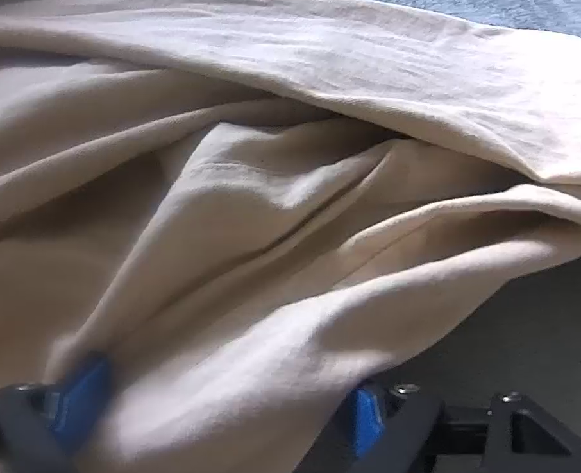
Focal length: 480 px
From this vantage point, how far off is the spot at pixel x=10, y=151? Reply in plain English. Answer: Close to 15.6 cm.
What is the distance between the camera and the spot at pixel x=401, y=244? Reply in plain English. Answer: About 14.8 cm.
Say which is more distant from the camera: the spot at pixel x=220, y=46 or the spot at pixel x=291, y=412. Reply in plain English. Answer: That would be the spot at pixel x=220, y=46.
